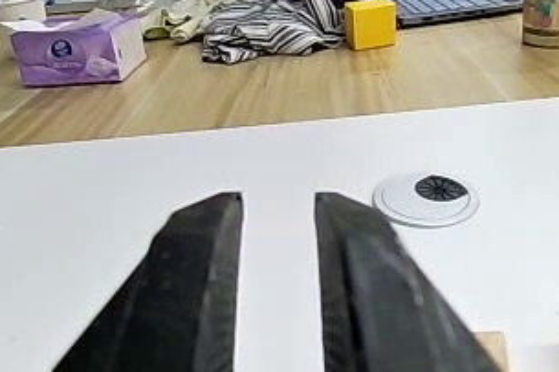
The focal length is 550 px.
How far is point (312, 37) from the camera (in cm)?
61.0
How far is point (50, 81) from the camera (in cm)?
60.6
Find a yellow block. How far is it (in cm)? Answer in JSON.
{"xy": [371, 19], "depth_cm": 59.5}
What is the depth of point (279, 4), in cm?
67.6
